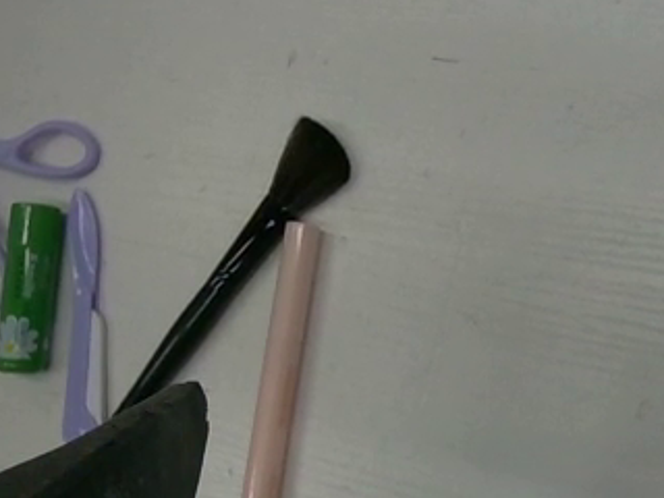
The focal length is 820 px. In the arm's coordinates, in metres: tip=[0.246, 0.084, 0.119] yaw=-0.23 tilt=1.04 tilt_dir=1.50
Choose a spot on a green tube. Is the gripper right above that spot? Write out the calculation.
Green tube: pixel (36, 233)
Where the gripper would land: (552, 411)
Offset right in the image ≈ -0.201 m
Offset up in the image ≈ 0.071 m
Image right, in the arm's axes = (cos(yaw), sin(yaw)) = (cos(-0.23), sin(-0.23)) = (0.974, -0.228)
Image up, in the arm's axes = (-sin(yaw), cos(yaw)) = (0.228, 0.974)
Move = offset right · image right + offset up · image up = -0.201 · (0.974, -0.228) + 0.071 · (0.228, 0.974) = (-0.180, 0.115) m
Goal = tip + move = (0.246, 0.084) + (-0.180, 0.115) = (0.066, 0.199) m
Length of the move = √((-0.180)² + 0.115²) = 0.214 m
Lined up (within 0.02 m)? 0.214 ≥ 0.02, so no
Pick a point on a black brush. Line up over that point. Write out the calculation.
Black brush: pixel (312, 171)
Where the gripper would land: (552, 411)
Offset right in the image ≈ -0.084 m
Offset up in the image ≈ 0.088 m
Image right, in the arm's axes = (cos(yaw), sin(yaw)) = (cos(-0.23), sin(-0.23)) = (0.974, -0.228)
Image up, in the arm's axes = (-sin(yaw), cos(yaw)) = (0.228, 0.974)
Move = offset right · image right + offset up · image up = -0.084 · (0.974, -0.228) + 0.088 · (0.228, 0.974) = (-0.062, 0.105) m
Goal = tip + move = (0.246, 0.084) + (-0.062, 0.105) = (0.184, 0.189) m
Length of the move = √((-0.062)² + 0.105²) = 0.122 m
Lined up already (within 0.02 m)? 0.122 ≥ 0.02, so no
